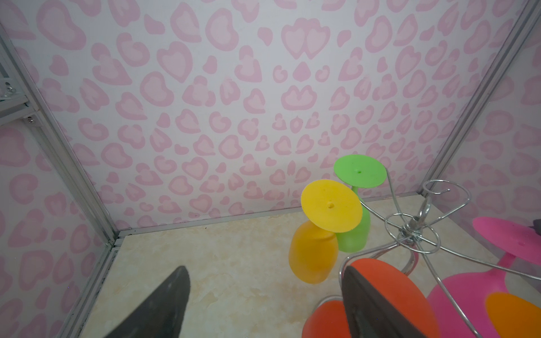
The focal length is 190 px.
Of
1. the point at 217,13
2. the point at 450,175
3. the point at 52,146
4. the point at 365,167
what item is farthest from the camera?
the point at 450,175

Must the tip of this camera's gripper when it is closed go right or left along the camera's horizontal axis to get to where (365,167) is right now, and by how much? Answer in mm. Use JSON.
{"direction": "right", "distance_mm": 167}

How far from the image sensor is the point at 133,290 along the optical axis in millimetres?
471

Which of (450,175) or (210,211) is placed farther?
(450,175)

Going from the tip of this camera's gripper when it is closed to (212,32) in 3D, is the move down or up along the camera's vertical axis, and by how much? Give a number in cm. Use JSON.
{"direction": "up", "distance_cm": 32.9}

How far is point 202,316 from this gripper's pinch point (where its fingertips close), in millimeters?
451

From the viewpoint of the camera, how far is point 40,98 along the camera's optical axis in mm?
401

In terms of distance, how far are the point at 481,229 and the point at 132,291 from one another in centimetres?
66.4

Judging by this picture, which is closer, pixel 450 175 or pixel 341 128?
pixel 341 128

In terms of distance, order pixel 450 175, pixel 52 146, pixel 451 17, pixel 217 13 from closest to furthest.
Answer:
pixel 217 13, pixel 52 146, pixel 451 17, pixel 450 175

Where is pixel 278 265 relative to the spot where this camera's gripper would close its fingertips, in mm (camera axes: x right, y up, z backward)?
(43, -202, -437)

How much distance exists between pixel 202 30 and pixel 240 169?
0.344 meters

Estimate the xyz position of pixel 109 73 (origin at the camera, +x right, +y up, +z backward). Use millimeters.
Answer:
(-333, 194, -410)

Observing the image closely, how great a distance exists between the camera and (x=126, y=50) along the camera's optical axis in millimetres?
397

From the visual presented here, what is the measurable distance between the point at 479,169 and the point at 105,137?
1142 millimetres

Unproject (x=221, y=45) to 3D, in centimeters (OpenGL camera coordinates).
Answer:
(-9.5, 26.2, -42.7)

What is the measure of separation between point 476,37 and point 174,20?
2.565 feet

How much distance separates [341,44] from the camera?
474mm

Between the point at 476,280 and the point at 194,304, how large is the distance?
0.514 m

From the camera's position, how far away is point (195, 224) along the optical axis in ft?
2.109

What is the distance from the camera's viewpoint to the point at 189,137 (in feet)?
1.695

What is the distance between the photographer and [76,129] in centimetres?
45.2

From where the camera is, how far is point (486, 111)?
608 millimetres

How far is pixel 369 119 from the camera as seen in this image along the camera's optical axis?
594 mm

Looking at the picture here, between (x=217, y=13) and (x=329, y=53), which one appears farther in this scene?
(x=329, y=53)

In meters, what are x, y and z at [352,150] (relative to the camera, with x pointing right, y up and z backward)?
(0.306, 0.060, -0.646)

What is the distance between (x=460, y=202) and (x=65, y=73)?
1.223 metres
